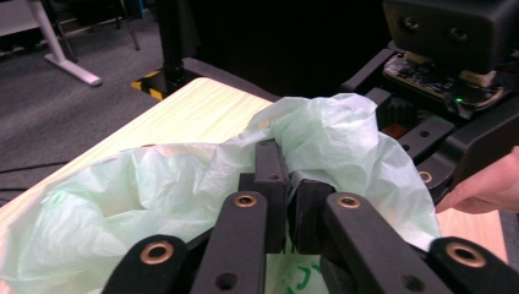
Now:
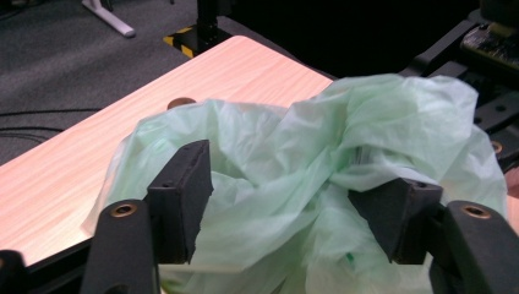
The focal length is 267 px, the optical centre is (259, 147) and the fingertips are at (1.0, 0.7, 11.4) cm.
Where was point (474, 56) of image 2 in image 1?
[396, 83]
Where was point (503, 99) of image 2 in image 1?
[427, 124]
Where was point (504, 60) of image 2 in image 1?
[420, 86]
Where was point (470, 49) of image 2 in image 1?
[391, 76]
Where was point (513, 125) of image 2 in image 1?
[439, 152]
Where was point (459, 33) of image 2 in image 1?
[379, 61]
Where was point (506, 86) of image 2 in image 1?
[427, 110]
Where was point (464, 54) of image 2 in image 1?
[388, 81]
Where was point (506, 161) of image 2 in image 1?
[438, 188]
